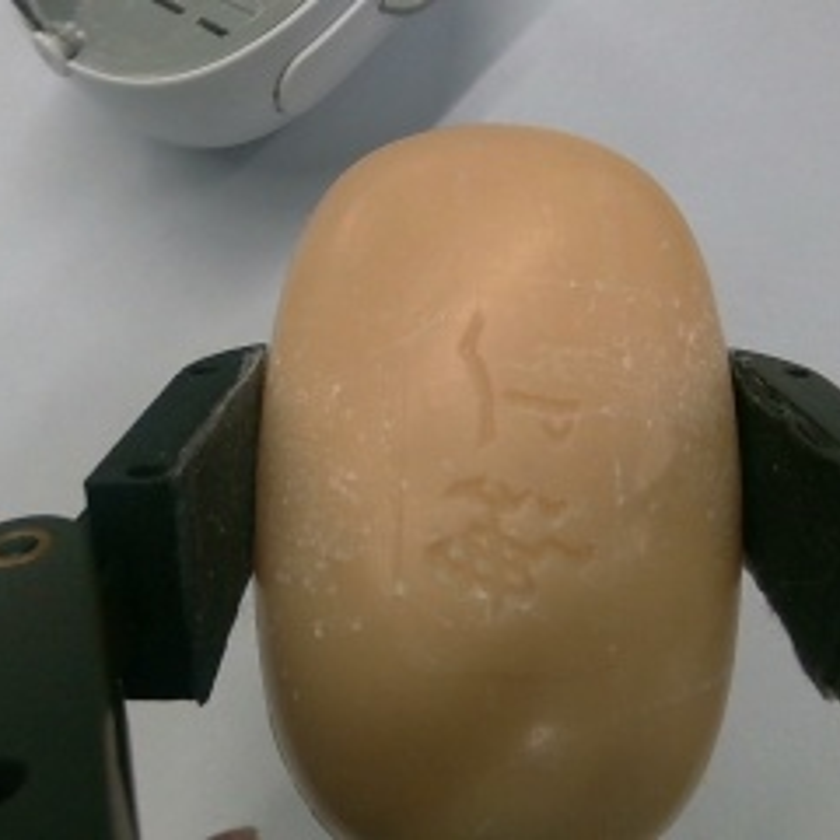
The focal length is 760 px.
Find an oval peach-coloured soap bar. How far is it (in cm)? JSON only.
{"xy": [498, 533], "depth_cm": 7.8}
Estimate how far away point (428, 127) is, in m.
0.212
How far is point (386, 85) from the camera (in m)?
0.215
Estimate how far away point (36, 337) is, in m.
0.198
